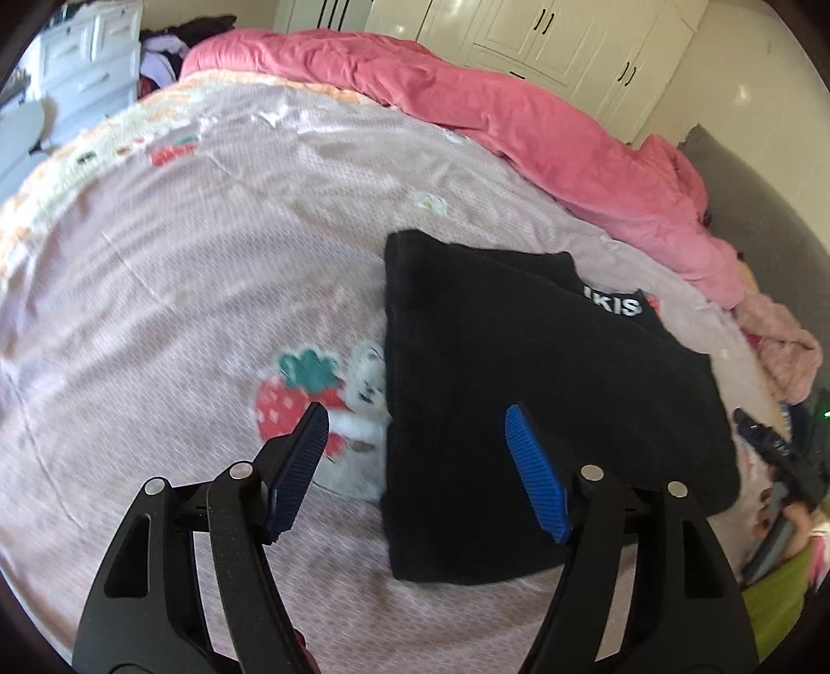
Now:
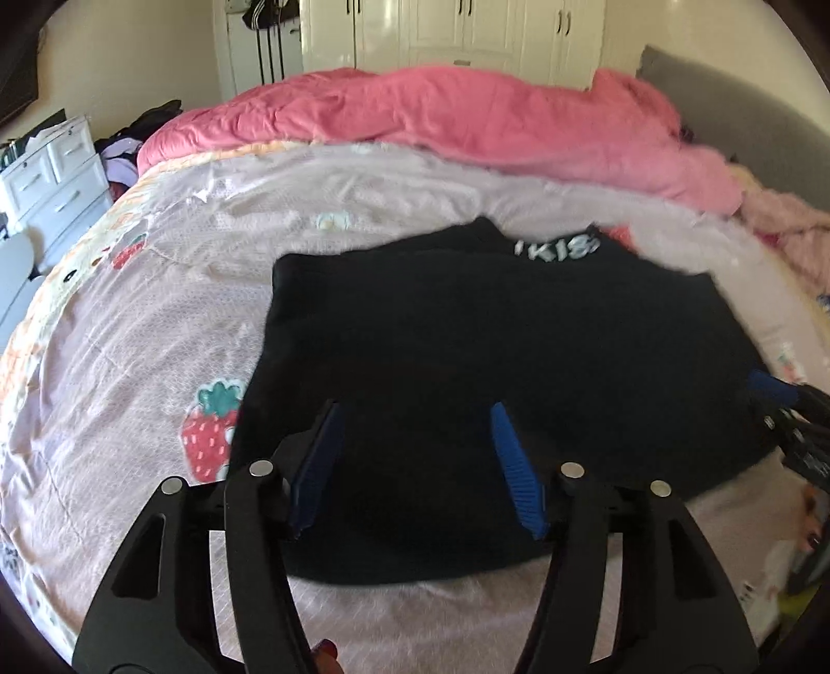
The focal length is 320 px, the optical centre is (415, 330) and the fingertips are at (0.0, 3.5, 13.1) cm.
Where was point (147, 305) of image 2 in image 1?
[204, 222]
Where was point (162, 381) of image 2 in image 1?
[223, 328]
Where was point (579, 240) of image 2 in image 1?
[631, 302]
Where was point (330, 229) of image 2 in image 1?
[430, 211]
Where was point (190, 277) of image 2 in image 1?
[270, 207]
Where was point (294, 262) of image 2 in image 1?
[425, 243]
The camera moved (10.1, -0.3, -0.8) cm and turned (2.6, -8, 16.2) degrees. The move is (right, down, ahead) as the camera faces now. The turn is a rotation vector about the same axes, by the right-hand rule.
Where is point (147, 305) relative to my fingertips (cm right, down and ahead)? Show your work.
In image 1: (204, 222)
Lens distortion: too large to triangulate
Depth ≈ 20.9 cm
Right of the camera ≈ -23.8 cm
Down from the camera ≈ -2.3 cm
From the fingertips = (right, down, depth) − fingertips = (-23.8, -2.3, 20.9) − (0.0, 3.5, 13.1) = (-23.8, -5.8, 7.8) cm
Between the fingers? no
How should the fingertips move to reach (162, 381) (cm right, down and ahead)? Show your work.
In image 1: (223, 328)
Lens distortion: too large to triangulate
Depth ≈ 17.2 cm
Right of the camera ≈ -17.9 cm
Down from the camera ≈ 3.6 cm
From the fingertips = (right, down, depth) − fingertips = (-17.9, 3.6, 17.2) − (0.0, 3.5, 13.1) = (-17.9, 0.1, 4.1) cm
Between the fingers? no
